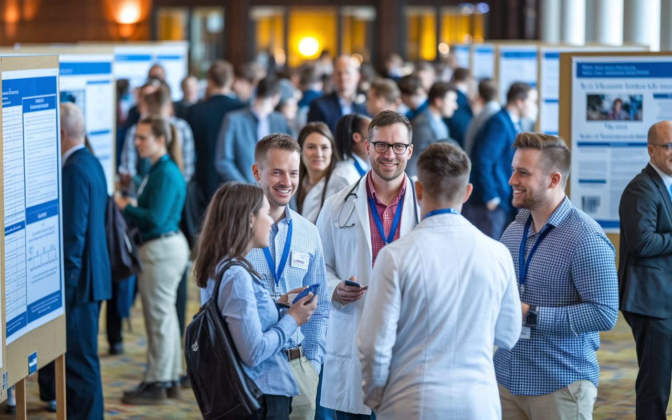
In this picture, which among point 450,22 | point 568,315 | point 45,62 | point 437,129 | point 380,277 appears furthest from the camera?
point 450,22

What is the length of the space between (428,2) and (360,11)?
6.78 feet

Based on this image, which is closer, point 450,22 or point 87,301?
point 87,301

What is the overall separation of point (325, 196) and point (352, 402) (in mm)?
2377

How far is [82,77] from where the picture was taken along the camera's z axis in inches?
442

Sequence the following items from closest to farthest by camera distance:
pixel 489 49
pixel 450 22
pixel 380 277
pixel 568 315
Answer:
pixel 380 277 → pixel 568 315 → pixel 489 49 → pixel 450 22

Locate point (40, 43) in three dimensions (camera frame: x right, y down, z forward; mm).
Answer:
(-8693, -4891, 43937)

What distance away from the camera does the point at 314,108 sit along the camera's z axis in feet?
43.9

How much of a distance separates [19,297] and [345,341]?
1381 mm

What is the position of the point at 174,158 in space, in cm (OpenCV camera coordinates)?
(-110, -35, 1009)

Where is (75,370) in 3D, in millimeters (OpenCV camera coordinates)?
(-1439, 890, 8258)

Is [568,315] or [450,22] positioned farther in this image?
[450,22]

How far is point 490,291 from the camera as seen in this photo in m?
4.60

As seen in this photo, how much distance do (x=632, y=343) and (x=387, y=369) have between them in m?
8.16

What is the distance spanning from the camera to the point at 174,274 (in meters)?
10.2

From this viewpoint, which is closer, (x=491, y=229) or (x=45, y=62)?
(x=45, y=62)

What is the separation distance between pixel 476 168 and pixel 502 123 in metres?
0.51

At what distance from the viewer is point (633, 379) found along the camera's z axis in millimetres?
10531

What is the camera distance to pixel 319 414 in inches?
313

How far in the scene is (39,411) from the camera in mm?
9656

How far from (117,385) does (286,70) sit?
52.4ft

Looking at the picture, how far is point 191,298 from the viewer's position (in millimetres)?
14984

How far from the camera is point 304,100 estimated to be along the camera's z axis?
63.5 ft
